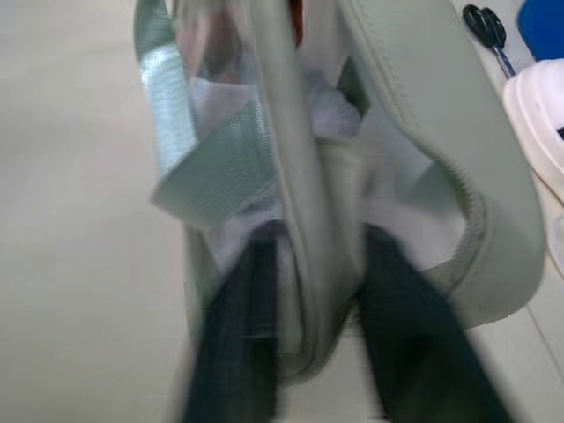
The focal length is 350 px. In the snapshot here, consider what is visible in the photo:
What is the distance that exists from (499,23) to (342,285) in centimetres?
49.8

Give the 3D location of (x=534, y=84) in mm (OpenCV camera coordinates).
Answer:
(255, -127, 343)

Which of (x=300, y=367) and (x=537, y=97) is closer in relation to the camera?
(x=300, y=367)

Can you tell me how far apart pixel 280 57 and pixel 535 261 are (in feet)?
0.256

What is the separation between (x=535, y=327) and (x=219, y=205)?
285 mm

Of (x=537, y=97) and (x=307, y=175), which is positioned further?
(x=537, y=97)

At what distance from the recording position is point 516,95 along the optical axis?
346mm

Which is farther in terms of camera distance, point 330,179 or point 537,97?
point 537,97

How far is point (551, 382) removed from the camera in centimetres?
25.4

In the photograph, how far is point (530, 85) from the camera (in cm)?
34.3

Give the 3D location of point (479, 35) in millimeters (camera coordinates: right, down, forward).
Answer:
(240, -209, 409)

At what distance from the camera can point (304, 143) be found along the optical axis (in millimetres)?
74

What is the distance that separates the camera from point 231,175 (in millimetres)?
102

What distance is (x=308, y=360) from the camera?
0.252ft

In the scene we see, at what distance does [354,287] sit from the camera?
0.073 metres

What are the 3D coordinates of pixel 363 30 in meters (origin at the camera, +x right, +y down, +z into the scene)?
(0.020, -0.041, 0.079)

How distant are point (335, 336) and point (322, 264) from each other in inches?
0.69

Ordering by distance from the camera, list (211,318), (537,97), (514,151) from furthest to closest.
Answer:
(537,97), (514,151), (211,318)

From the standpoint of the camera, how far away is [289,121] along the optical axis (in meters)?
0.074

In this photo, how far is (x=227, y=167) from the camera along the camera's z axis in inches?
3.97

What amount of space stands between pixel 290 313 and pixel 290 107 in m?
0.044

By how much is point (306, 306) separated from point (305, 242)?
0.043ft

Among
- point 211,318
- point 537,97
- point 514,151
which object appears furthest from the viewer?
point 537,97
